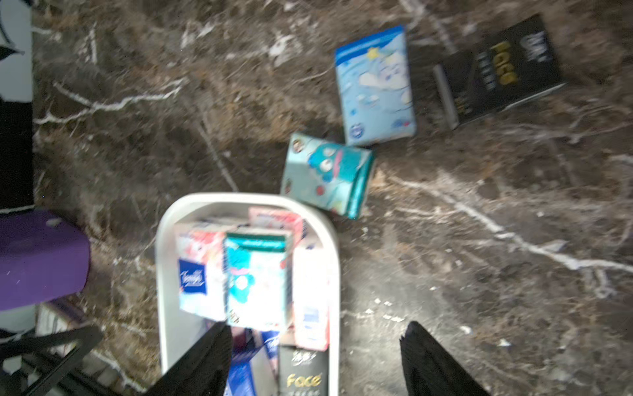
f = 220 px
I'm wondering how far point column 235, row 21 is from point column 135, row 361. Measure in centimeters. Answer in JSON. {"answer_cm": 43.1}
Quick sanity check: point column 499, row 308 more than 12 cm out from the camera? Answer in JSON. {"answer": true}
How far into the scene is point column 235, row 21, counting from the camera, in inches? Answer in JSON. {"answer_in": 8.9}
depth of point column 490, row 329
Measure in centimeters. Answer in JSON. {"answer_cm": 18.6}
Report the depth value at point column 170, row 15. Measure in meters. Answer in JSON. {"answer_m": 0.248}
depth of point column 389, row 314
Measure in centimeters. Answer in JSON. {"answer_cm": 20.8}
